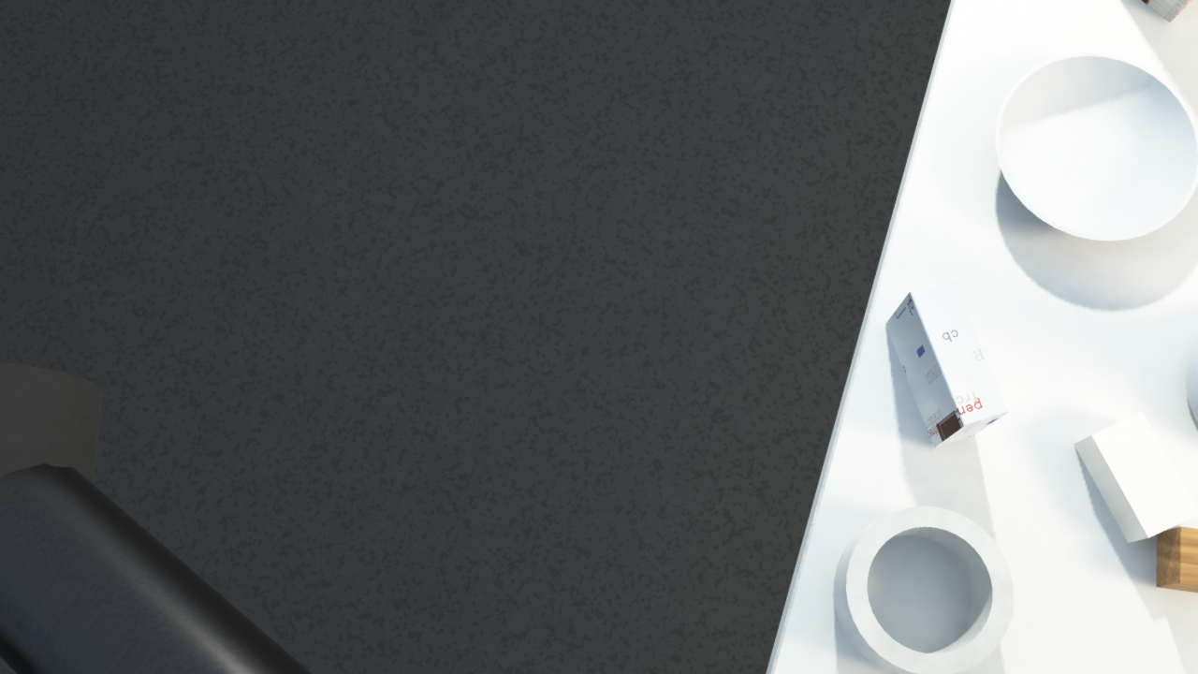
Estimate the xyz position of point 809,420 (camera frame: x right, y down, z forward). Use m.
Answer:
(0.307, 0.122, 1.780)

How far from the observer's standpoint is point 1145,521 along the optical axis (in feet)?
2.51

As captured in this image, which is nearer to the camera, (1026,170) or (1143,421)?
(1143,421)

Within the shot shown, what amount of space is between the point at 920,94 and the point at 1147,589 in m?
1.26

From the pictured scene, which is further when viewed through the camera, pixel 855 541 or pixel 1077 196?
pixel 1077 196

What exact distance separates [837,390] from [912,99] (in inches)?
19.24

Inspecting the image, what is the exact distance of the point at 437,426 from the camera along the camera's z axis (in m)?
1.79

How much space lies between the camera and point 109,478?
1778mm

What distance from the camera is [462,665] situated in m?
1.70

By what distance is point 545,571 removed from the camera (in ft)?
5.67

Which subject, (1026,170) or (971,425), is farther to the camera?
(1026,170)

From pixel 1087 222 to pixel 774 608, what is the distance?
3.239 ft

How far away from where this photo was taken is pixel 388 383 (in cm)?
180.8

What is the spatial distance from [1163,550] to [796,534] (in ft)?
3.18

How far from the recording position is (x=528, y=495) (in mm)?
1759

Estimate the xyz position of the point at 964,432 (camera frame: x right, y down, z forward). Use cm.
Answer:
(23.4, 6.1, 77.9)

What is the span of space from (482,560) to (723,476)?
36.5 centimetres

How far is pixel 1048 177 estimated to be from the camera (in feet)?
2.81

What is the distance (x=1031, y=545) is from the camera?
0.79 metres

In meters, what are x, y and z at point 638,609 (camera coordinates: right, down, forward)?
(0.056, 0.384, 1.713)

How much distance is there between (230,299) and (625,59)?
720 millimetres
